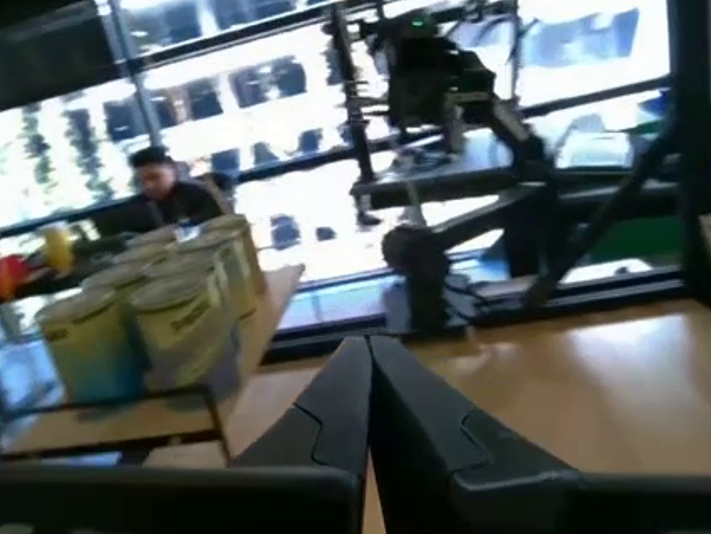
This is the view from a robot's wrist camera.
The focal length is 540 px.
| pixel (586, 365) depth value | 65.1cm. |
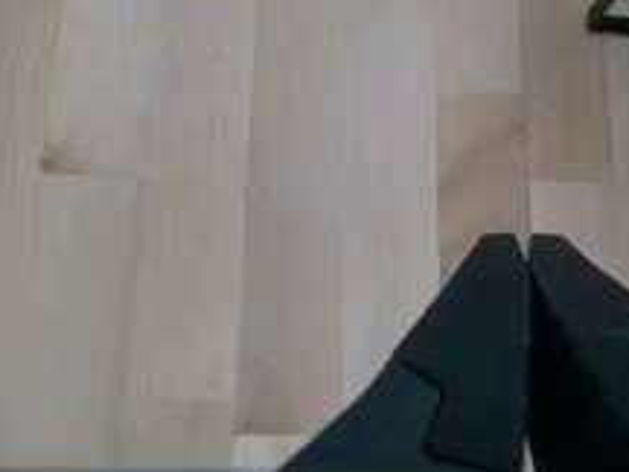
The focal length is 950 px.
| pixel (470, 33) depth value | 49.2cm. |
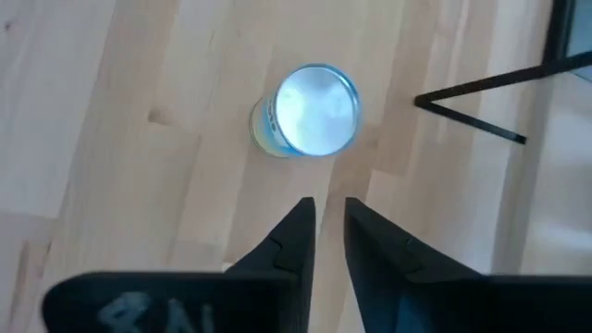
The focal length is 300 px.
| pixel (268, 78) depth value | 30.1cm. |
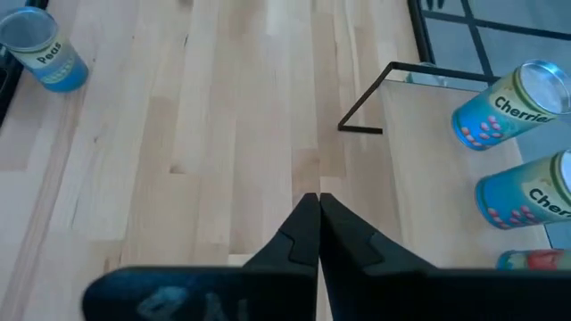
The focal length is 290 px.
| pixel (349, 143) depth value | 51.5cm. |
